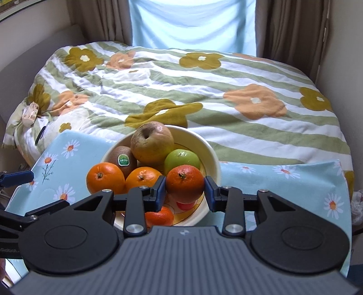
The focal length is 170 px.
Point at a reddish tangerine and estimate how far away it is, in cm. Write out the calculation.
Pixel: (185, 184)
Opposite edges: (185, 164), (185, 203)
Size in the image = 203 - 164 = 39 px
True size ~ 3.1 cm
Distance = focal length * true size / size in the image = 170 * 3.1 / 39 = 13.5 cm
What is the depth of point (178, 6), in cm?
108.5
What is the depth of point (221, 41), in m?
1.234
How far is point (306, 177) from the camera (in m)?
0.255
